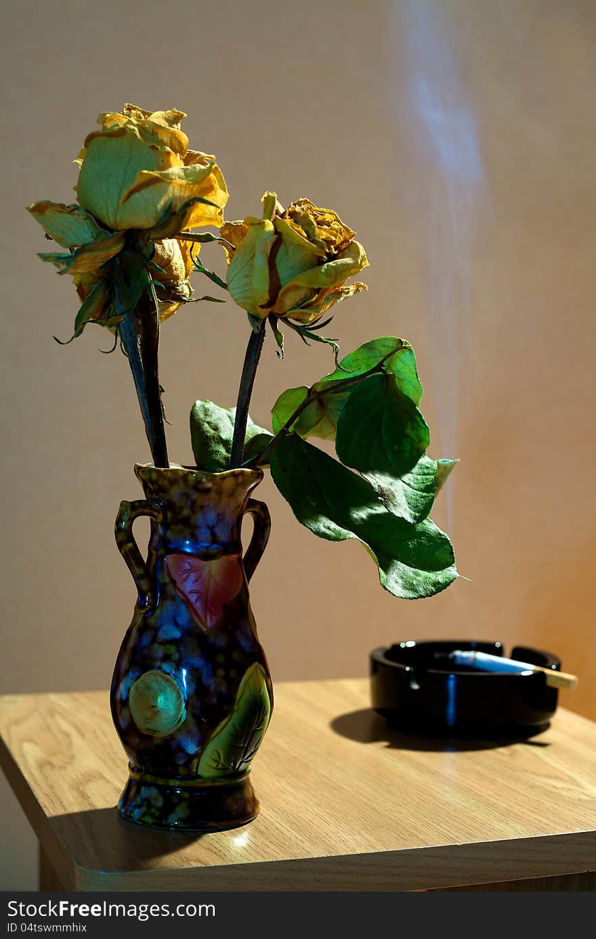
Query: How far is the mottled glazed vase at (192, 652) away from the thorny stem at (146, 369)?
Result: 13.3 cm.
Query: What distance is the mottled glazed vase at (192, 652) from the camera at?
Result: 71.3 cm.
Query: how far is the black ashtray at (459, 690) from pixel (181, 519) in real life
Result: 24.6 cm.
